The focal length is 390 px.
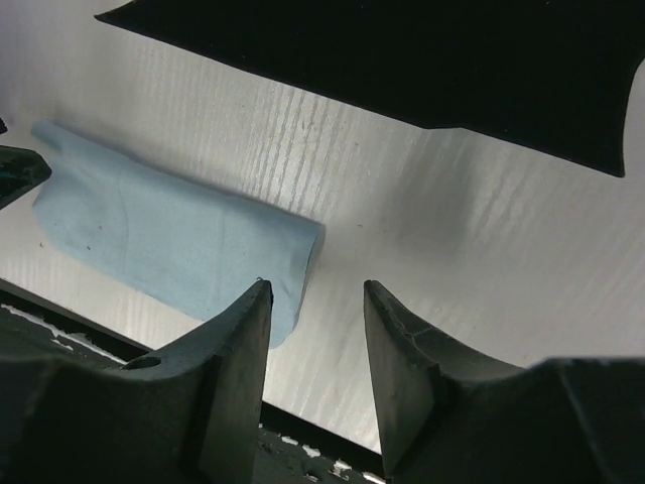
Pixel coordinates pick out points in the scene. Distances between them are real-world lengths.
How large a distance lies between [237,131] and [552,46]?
0.114 metres

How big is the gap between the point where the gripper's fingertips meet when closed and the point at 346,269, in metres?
0.021

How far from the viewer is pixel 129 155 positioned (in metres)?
0.177

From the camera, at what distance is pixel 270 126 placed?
15.7 centimetres

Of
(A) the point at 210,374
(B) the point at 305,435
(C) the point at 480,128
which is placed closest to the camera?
(A) the point at 210,374

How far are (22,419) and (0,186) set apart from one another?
163 millimetres

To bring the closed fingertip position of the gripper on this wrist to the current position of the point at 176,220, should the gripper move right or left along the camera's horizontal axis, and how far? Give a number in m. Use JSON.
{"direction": "left", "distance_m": 0.065}

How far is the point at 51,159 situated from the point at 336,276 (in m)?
0.148

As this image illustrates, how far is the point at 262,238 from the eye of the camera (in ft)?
0.550

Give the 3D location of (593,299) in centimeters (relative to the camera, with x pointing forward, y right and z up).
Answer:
(14.5, 10.1, -2.1)

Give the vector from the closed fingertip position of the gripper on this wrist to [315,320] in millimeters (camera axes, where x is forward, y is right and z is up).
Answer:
(28, -1, -18)

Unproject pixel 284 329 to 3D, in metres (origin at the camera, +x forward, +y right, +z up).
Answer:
(0.182, -0.017, -0.040)

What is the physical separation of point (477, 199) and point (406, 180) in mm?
27

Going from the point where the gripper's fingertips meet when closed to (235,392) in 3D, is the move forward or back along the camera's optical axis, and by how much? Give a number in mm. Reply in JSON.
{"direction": "back", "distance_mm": 69}

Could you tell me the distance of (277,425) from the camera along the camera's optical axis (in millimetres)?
202

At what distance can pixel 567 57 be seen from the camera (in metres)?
0.120

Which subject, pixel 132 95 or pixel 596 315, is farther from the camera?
pixel 132 95

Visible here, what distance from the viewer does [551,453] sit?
35mm

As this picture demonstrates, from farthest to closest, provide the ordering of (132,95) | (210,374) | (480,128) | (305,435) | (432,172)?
1. (305,435)
2. (132,95)
3. (432,172)
4. (480,128)
5. (210,374)

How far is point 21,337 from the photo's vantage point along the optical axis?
0.232m

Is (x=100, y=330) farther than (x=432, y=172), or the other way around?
(x=100, y=330)

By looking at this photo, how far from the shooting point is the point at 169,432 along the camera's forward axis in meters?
0.055

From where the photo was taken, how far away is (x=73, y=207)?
0.193 m

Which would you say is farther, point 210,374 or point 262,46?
point 262,46

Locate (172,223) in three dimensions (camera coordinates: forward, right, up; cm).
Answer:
(18.0, -6.9, 0.9)

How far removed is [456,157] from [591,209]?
1.95 inches

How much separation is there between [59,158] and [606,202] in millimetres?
231
